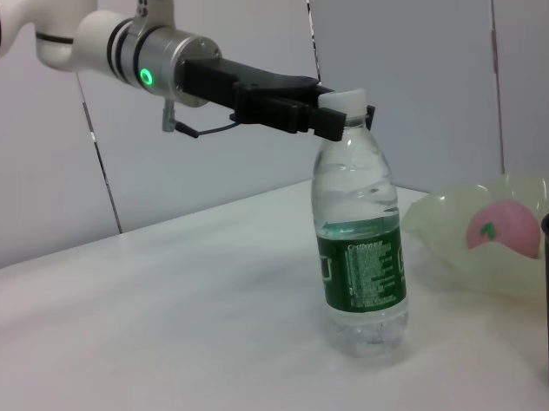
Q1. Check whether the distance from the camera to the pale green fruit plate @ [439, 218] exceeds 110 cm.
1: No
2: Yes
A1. 1

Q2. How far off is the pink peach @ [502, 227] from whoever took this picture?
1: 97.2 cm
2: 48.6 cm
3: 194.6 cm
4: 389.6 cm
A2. 2

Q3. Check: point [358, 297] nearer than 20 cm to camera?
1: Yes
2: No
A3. 2

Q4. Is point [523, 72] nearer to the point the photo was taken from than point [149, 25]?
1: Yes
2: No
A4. 2

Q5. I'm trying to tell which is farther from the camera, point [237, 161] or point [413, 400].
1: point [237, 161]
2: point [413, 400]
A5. 1

